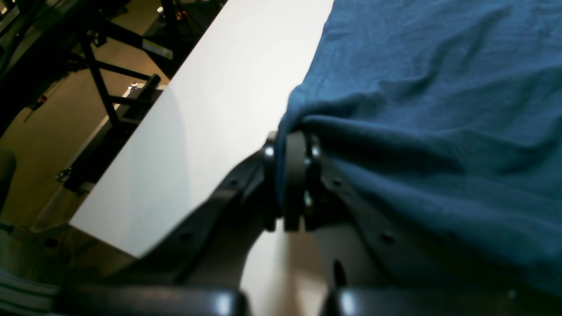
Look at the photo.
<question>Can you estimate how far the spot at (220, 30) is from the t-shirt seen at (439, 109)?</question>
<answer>approx. 32.5 centimeters</answer>
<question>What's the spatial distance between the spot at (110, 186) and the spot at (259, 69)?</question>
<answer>approx. 21.8 centimeters</answer>
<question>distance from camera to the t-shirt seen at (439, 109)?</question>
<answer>approx. 17.7 centimeters</answer>
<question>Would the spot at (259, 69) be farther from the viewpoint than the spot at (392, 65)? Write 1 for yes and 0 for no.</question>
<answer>1</answer>
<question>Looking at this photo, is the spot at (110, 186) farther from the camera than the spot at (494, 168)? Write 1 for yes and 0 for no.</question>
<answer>1</answer>
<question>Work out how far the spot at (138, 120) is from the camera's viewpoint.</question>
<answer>approx. 97.0 centimeters</answer>
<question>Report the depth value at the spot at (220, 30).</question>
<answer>approx. 36.1 centimeters</answer>
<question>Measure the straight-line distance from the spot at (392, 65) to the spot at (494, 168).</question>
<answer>approx. 11.2 centimeters</answer>
